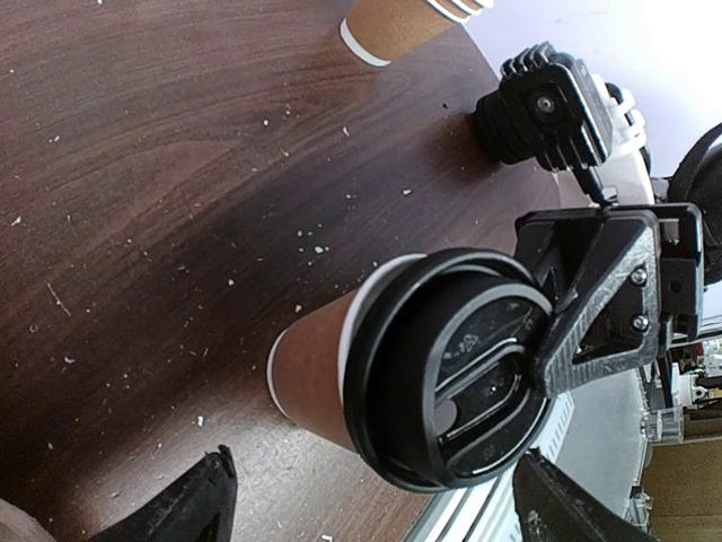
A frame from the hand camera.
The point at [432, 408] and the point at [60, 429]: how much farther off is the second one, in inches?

Around 1.0 inches.

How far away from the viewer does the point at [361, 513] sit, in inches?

Around 8.0 inches.

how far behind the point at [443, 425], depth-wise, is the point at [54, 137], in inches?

Around 1.2 inches.

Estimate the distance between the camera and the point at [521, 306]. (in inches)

Around 4.4 inches.

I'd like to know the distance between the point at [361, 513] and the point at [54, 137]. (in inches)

Around 10.8 inches.

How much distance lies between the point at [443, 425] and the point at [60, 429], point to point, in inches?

Around 6.2 inches.

